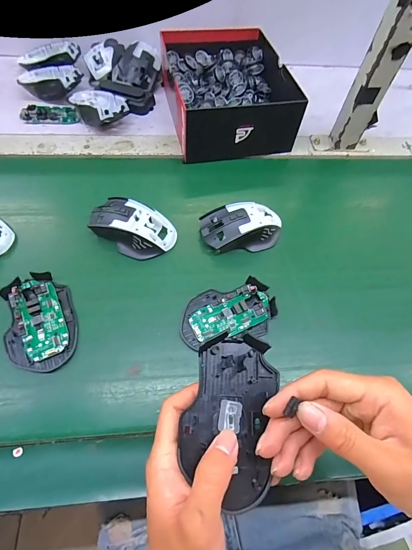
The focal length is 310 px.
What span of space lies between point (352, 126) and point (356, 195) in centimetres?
11.2

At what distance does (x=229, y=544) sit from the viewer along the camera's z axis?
0.394 m

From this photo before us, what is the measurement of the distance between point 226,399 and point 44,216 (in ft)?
1.168

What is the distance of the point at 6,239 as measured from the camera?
1.316 ft

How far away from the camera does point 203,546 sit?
0.175 m

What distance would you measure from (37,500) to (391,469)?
0.943ft

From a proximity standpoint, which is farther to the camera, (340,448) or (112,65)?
(112,65)

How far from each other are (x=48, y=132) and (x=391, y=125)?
2.021ft

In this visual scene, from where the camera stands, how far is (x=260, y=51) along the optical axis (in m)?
0.562

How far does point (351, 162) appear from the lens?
54.3cm

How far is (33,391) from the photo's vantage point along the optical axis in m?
0.322

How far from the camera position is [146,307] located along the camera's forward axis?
37.7 centimetres

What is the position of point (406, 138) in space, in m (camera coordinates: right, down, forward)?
(0.357, -0.243, 0.557)

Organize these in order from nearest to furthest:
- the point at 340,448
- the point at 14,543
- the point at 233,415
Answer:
the point at 340,448 → the point at 233,415 → the point at 14,543

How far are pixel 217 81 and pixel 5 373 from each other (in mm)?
559

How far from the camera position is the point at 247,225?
1.332 ft

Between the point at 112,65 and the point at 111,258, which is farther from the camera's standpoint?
the point at 112,65

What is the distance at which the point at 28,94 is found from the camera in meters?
0.571

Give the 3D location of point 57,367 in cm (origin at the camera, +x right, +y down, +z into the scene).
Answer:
(-15.8, 9.8, 33.1)

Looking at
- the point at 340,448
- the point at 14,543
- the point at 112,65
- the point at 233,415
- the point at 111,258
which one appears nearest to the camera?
the point at 340,448

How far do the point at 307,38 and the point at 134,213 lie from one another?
648mm

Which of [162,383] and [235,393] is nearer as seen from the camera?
[235,393]

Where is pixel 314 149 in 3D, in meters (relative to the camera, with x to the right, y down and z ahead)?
(0.188, -0.217, 0.542)
